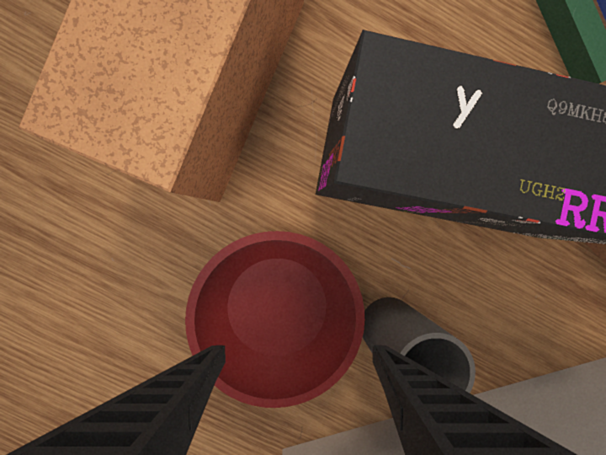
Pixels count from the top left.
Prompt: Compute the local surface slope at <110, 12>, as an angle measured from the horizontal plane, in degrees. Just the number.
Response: 0

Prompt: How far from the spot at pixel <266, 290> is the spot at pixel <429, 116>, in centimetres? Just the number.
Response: 11.6

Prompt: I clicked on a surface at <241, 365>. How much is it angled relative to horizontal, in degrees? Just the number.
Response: 58

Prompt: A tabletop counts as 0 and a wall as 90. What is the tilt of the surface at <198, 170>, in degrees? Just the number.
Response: 90

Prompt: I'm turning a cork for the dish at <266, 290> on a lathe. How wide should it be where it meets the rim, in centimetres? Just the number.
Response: 7.7

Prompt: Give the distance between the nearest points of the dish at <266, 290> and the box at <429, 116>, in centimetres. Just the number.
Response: 2.2

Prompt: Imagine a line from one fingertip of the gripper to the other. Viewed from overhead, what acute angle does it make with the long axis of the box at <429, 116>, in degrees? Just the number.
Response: 11

